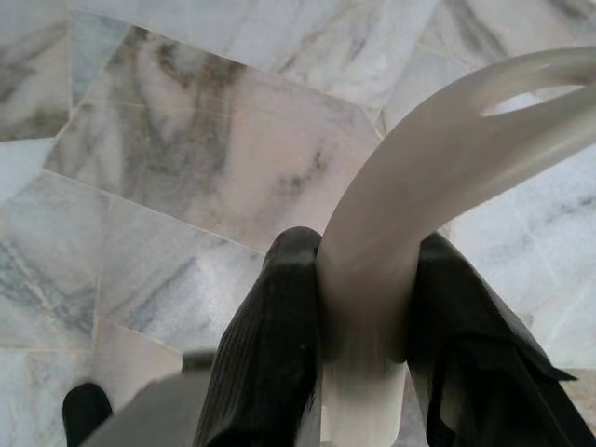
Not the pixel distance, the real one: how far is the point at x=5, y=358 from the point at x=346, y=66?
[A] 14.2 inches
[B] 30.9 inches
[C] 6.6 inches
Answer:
[B]
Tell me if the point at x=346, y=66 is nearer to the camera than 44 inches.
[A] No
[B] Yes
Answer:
[B]
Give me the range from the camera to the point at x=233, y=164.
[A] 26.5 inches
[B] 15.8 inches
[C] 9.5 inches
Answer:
[A]
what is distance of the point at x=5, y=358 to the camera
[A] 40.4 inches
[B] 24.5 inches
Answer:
[B]
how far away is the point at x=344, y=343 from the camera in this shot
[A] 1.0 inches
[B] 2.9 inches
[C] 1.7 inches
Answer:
[B]
